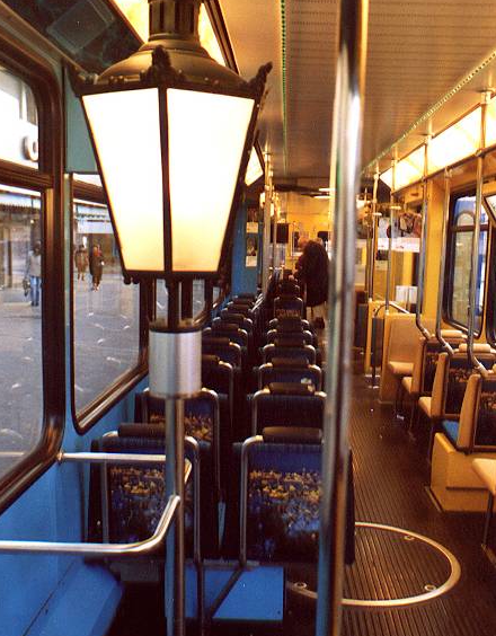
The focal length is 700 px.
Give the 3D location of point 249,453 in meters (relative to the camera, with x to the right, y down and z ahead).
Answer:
(0.01, 0.53, 2.73)

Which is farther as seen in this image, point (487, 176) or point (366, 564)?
point (487, 176)

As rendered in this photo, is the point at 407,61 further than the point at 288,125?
No

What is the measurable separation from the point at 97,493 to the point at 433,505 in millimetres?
2562

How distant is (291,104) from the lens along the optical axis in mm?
4580

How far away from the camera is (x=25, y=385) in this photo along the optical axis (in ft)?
20.8

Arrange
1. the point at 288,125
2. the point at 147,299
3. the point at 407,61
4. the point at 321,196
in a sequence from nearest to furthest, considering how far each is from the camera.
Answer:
the point at 407,61
the point at 147,299
the point at 288,125
the point at 321,196

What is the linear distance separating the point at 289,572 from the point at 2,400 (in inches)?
126

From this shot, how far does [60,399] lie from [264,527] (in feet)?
3.08

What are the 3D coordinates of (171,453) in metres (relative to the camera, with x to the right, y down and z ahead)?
(-0.15, 0.26, 1.33)

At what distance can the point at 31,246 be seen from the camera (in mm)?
2537

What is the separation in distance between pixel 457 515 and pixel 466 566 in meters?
0.71

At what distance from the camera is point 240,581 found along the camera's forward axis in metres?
2.93

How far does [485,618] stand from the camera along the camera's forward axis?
10.1ft

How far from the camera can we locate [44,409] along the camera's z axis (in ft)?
8.69

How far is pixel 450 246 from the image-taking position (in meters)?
7.26

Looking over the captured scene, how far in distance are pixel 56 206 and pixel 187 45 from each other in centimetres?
145

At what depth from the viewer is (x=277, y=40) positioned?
3026 millimetres

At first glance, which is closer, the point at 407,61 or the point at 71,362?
the point at 71,362

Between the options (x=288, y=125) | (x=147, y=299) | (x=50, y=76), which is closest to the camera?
(x=50, y=76)

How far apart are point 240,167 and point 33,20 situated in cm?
130

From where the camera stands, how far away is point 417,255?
9.06 m

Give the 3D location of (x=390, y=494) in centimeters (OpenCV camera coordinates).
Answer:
(95, 118, 463)
